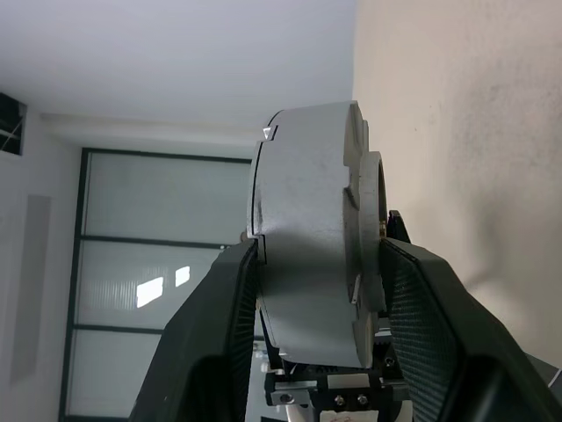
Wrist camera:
> Am I right that the point at (479, 121) is closer to the camera than the point at (310, 234), or not?
no
> distance from the point at (244, 407) to the point at (538, 197)? Report lengths in inches.
about 8.0 inches
> Camera distance of the point at (244, 407)? Report lengths in inches.
about 2.7 inches
> Checking: how far is the point at (538, 197) from my camera right now? Report lengths in inches.
about 7.6 inches
> What is the Euclidean distance between the point at (310, 234) and the point at (226, 296)? Report lengths in inches.
about 1.2 inches
